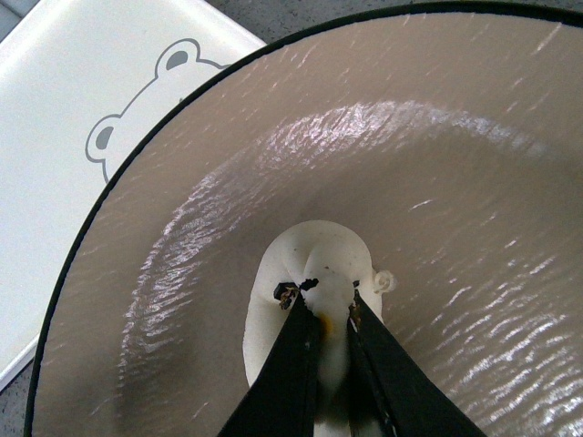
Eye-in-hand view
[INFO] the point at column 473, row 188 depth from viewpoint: 112 mm
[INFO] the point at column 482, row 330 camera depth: 102 mm
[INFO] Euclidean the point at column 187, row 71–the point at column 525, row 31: 194 mm
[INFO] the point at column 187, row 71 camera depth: 234 mm
